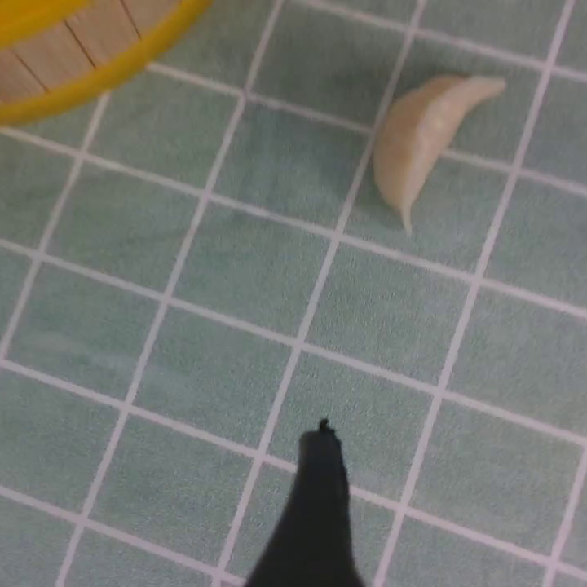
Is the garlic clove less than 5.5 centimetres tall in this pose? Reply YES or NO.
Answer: YES
